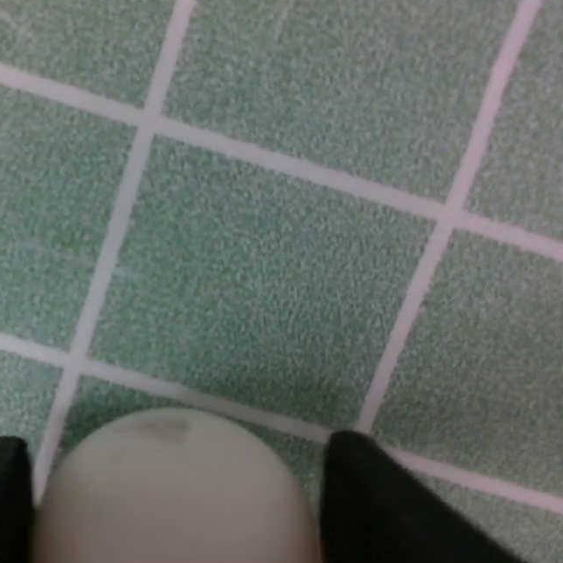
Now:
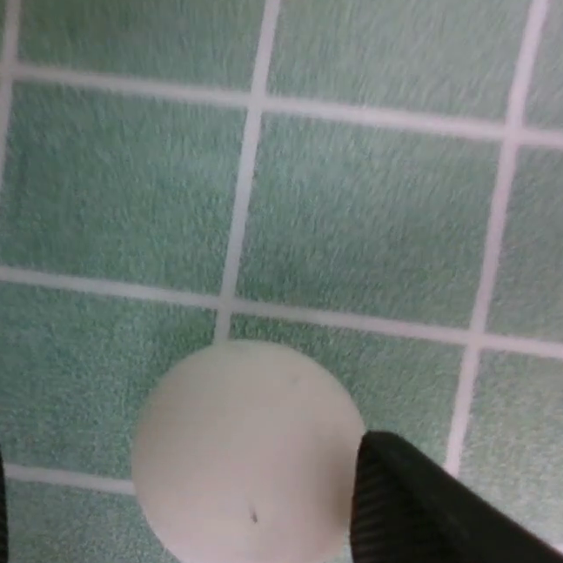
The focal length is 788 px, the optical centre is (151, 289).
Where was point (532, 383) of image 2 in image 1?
out of view
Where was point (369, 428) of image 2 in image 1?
on the gripper
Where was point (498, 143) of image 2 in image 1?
out of view
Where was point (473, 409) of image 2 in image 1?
out of view
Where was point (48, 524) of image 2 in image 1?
out of view
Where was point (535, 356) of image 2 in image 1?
out of view
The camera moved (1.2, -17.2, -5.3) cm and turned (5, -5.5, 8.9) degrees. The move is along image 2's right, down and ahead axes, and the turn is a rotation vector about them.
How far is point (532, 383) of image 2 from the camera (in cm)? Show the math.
Match in image 1: out of view, so can't triangulate
Estimated depth ≈ 15.5 cm
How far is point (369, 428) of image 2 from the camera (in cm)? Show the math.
Match in image 1: it moves with the camera, so can't triangulate
Estimated depth ≈ 15.8 cm
